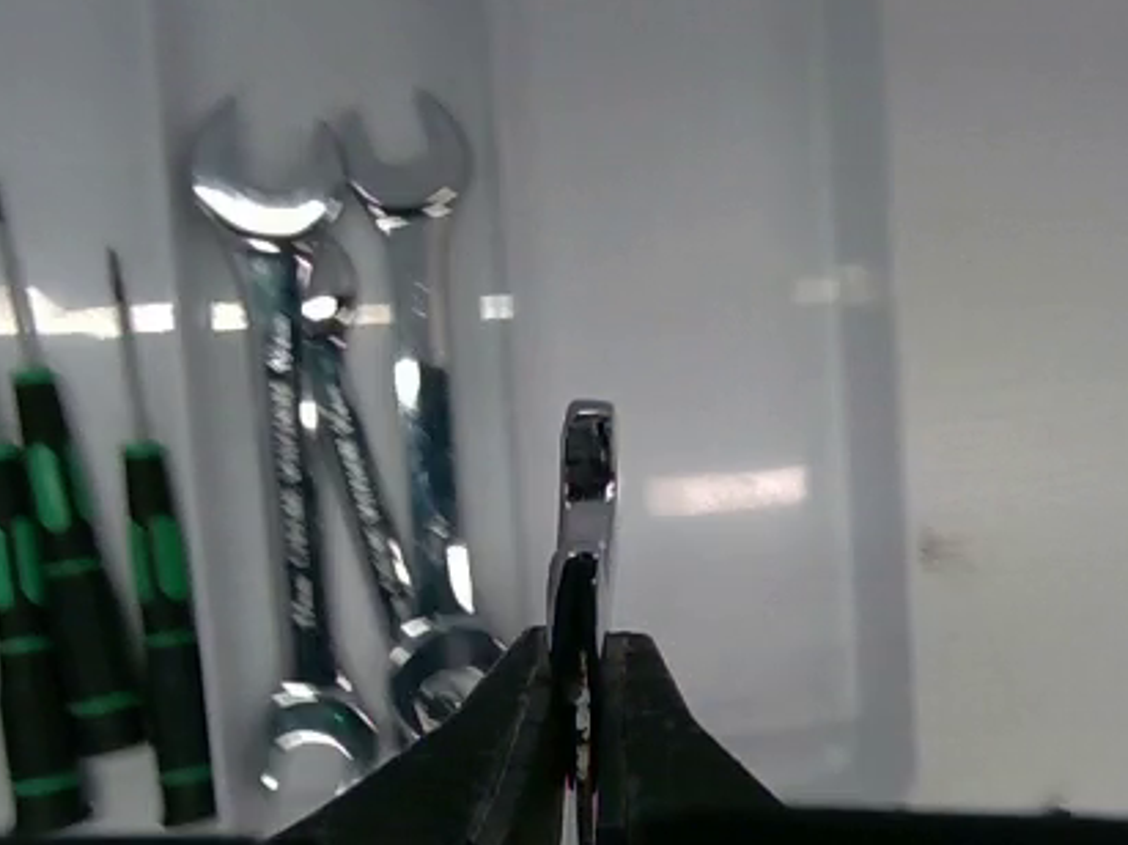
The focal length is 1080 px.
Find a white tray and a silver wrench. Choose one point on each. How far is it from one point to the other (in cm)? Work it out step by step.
White tray: at (646, 37), depth: about 30.0 cm
Silver wrench: at (322, 733), depth: about 28.7 cm
Offset across the image: about 21.2 cm
Depth offset = 30.0 - 28.7 = 1.3 cm
Straight-line distance = sqrt(offset across the image^2 + depth offset^2) = sqrt(21.2^2 + 1.3^2) = 21.2 cm
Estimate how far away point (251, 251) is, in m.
0.277
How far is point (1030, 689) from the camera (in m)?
0.340
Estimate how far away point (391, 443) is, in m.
0.289
